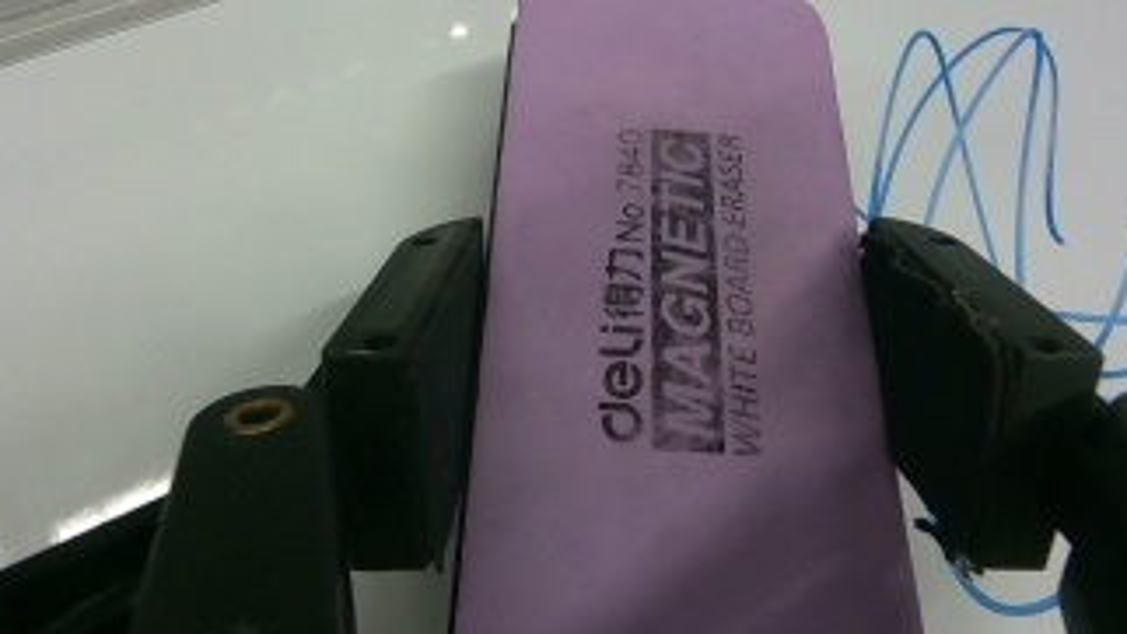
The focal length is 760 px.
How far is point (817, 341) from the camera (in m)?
0.09
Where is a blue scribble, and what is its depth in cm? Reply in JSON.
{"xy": [1013, 47], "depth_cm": 16.4}
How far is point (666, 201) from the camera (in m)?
0.09
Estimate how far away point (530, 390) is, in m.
0.08
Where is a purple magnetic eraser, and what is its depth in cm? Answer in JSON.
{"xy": [687, 527], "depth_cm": 7.7}
